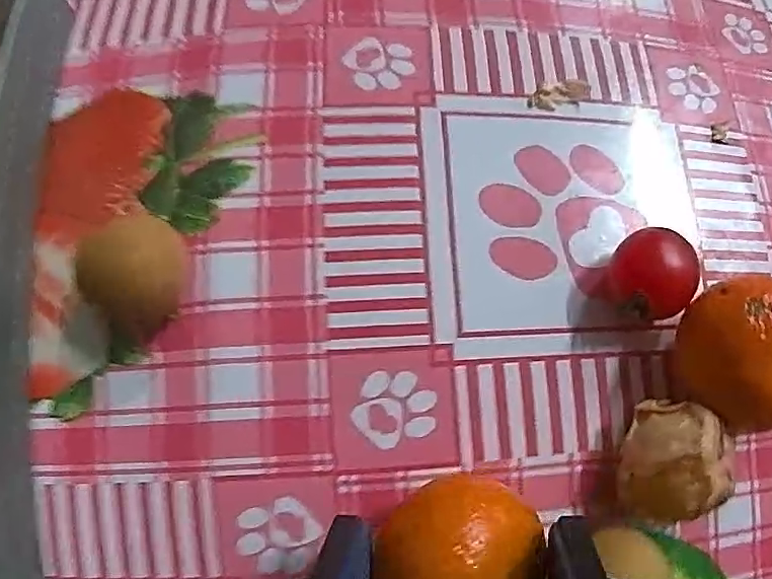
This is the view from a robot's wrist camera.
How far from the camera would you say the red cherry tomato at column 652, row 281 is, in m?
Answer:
0.145
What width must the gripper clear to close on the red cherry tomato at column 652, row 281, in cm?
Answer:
2.2
